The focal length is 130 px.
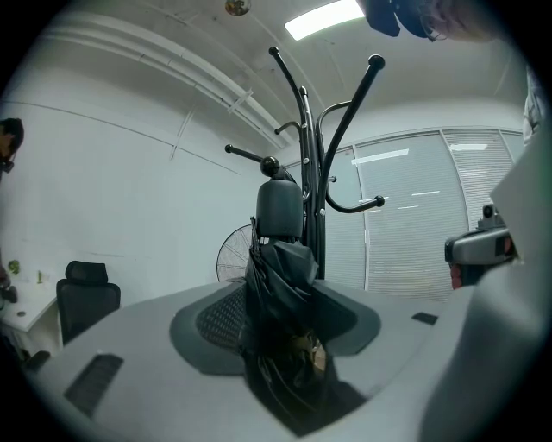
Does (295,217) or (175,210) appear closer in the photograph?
(295,217)

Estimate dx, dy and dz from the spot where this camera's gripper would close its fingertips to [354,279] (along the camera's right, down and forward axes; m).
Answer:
(0.763, 0.539, 1.004)

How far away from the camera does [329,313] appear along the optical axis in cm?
6.4

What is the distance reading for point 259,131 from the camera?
1555mm

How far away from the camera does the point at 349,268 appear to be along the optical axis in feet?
3.793

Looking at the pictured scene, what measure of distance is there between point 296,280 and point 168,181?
4.538 feet

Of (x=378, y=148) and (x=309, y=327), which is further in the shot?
(x=378, y=148)

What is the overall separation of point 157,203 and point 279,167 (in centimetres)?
126.8

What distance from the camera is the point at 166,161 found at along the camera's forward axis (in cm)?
94.4

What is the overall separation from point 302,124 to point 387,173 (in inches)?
53.39

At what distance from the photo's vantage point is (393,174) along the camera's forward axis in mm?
999

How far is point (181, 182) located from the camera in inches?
41.78

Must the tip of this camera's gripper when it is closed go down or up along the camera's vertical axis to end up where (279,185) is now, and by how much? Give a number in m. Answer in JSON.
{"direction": "up", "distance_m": 0.081}

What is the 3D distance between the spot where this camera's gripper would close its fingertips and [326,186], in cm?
16.9

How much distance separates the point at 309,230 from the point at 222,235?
1.338 metres

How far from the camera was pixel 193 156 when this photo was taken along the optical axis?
3.817 ft

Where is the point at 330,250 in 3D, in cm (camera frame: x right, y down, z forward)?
(57.6, 33.0, 129.6)

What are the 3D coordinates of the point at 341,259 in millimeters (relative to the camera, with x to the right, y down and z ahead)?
(670, 407, 1216)

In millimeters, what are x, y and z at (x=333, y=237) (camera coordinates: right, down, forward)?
(603, 193, 1302)

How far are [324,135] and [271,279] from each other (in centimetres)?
196.7

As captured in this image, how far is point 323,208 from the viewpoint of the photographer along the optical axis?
0.684 ft

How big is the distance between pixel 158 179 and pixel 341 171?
1.838 m

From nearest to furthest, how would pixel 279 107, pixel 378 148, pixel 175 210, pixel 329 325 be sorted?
1. pixel 329 325
2. pixel 175 210
3. pixel 378 148
4. pixel 279 107

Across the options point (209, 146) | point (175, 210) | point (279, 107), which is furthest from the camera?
point (279, 107)

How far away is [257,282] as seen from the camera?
8.1 cm

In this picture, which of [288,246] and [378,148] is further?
[378,148]

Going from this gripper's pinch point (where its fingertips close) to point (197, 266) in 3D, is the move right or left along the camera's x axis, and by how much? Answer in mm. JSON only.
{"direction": "left", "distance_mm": 765}
